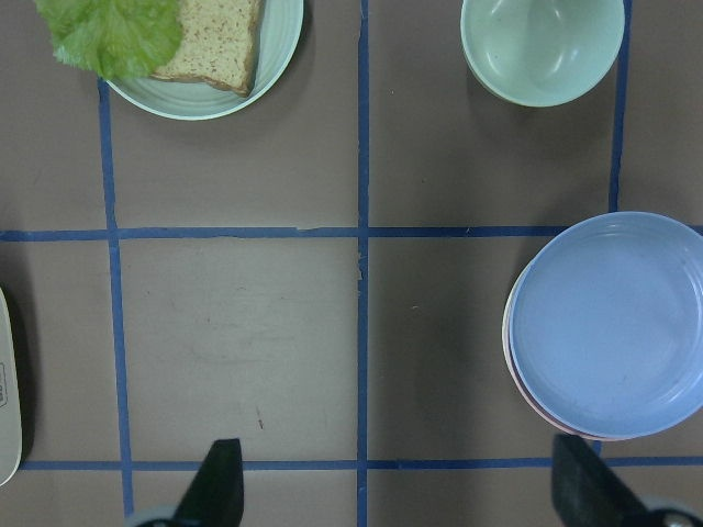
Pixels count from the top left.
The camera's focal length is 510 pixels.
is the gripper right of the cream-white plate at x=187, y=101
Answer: yes
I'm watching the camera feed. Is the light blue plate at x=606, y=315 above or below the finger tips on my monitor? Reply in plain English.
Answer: The light blue plate at x=606, y=315 appears above the finger tips in the picture.
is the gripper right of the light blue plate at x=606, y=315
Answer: no
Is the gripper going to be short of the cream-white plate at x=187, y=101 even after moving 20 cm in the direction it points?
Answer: yes
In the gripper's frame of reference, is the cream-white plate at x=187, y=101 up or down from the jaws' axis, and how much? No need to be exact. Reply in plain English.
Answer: In the tool frame, the up-or-down offset from the tool line to the cream-white plate at x=187, y=101 is 17 cm up.
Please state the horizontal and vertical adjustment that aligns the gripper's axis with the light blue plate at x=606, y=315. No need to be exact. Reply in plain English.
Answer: Aligning the claw with the light blue plate at x=606, y=315 in the gripper's frame takes 23 cm right and 3 cm down.
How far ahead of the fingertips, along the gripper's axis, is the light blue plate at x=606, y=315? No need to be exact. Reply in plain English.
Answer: The approach-axis offset between the TCP and the light blue plate at x=606, y=315 is 34 cm.
